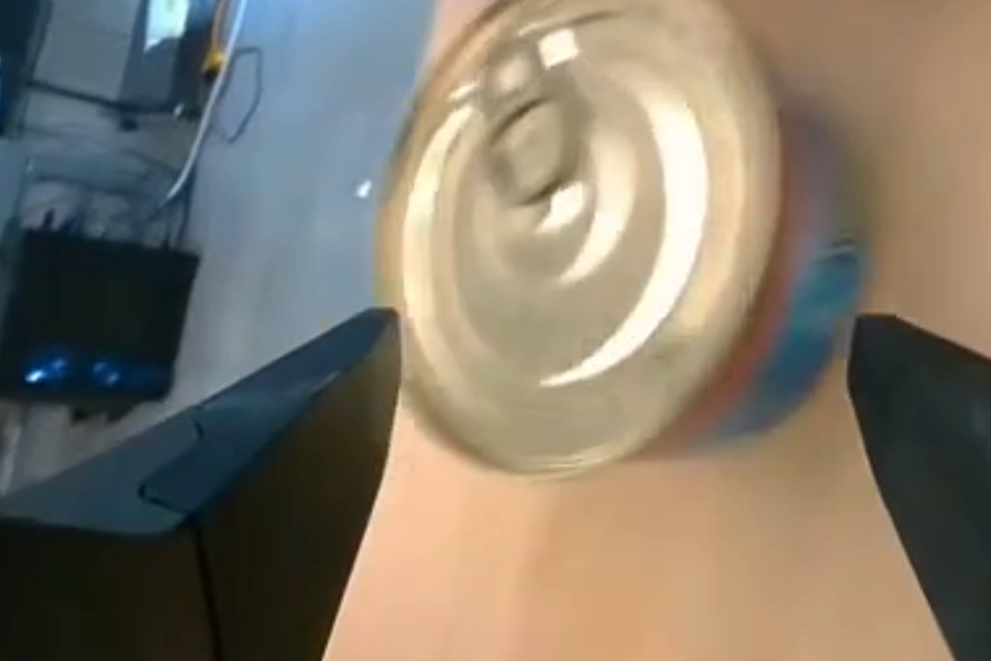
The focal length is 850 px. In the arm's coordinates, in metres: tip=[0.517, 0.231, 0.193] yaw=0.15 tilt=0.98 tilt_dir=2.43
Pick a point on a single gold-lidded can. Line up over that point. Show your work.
Single gold-lidded can: pixel (580, 216)
Going straight down, the gripper lands at: (659, 363)
Gap right in the picture ≈ -0.011 m
Gap up in the picture ≈ 0.023 m
Picture right, in the arm's axes = (cos(yaw), sin(yaw)) = (cos(0.15), sin(0.15)) = (0.989, 0.149)
Picture up, in the arm's axes = (-sin(yaw), cos(yaw)) = (-0.149, 0.989)
Move = gap right · picture right + gap up · picture up = -0.011 · (0.989, 0.149) + 0.023 · (-0.149, 0.989) = (-0.014, 0.021) m
Target = tip + move = (0.517, 0.231) + (-0.014, 0.021) = (0.503, 0.252) m
Length of the move = √((-0.014)² + 0.021²) = 0.025 m
Lined up before the move (within 0.02 m)? 0.025 ≥ 0.02, so no
